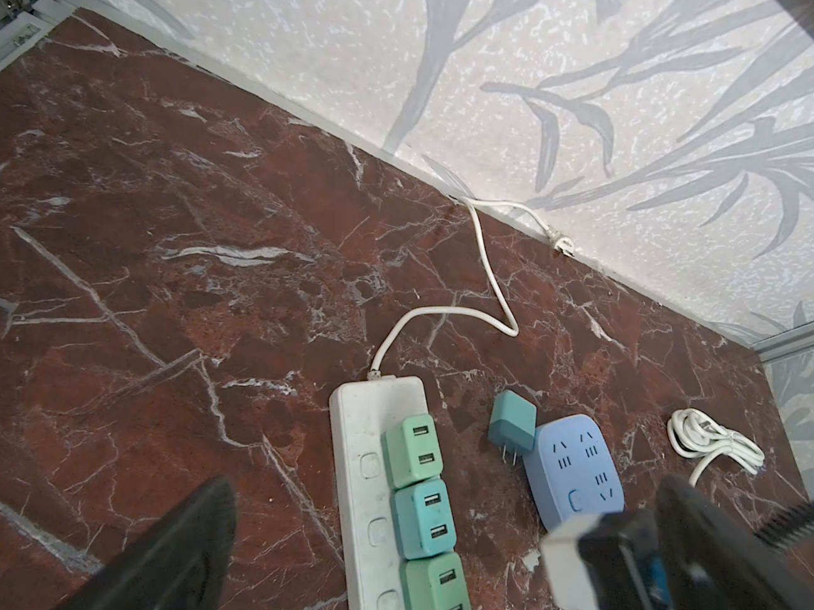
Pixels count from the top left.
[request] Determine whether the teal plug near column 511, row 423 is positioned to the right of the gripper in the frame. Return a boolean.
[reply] true
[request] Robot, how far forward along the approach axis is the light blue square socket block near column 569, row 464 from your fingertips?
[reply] 9.1 in
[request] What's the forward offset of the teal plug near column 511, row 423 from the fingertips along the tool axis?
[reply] 9.5 in
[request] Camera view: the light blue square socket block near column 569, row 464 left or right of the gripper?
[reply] right
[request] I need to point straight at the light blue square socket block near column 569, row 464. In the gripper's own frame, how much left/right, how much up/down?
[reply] right: 5.1 in, down: 10.7 in
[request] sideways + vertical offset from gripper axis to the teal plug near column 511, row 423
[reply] right: 2.7 in, down: 9.1 in
